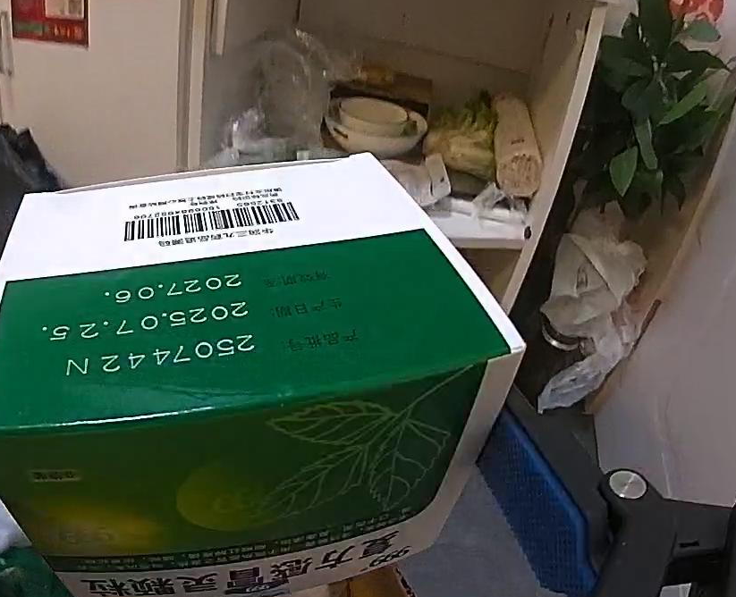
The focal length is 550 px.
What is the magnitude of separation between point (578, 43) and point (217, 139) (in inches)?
20.06

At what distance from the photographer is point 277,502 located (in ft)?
0.317

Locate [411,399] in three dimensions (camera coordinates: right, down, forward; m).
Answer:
(0.007, 0.017, 0.090)

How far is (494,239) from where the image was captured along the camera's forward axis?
75.2 cm

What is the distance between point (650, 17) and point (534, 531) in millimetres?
744

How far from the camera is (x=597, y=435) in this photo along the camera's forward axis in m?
1.065

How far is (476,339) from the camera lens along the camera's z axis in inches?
3.67

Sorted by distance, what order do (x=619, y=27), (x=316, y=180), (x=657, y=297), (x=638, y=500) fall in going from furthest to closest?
(x=657, y=297) > (x=619, y=27) > (x=316, y=180) > (x=638, y=500)

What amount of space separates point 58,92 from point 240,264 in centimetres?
74.5

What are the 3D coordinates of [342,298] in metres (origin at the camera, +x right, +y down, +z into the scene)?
(-0.004, 0.000, 0.097)

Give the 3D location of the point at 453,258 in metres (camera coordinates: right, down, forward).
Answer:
(0.017, -0.007, 0.108)

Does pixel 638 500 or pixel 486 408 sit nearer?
pixel 638 500

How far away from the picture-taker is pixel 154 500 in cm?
8.6

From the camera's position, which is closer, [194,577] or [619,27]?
[194,577]

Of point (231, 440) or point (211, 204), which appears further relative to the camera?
point (211, 204)

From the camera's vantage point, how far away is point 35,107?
2.207ft

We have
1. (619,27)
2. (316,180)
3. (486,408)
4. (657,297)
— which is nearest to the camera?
(486,408)

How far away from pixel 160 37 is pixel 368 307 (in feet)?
2.097

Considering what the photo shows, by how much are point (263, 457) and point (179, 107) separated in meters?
0.660

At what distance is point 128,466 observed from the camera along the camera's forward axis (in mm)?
78

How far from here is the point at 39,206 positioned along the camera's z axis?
0.344 feet

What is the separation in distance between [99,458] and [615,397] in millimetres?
1114

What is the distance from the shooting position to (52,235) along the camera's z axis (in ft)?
0.323
